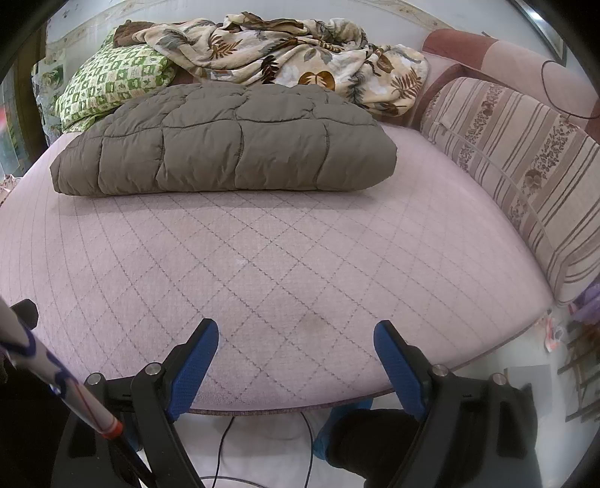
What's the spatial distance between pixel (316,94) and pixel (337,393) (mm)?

421 millimeters.

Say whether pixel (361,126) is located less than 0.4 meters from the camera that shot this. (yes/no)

Yes.

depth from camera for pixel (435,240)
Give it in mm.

273 millimeters.

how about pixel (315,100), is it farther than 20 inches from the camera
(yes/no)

No.

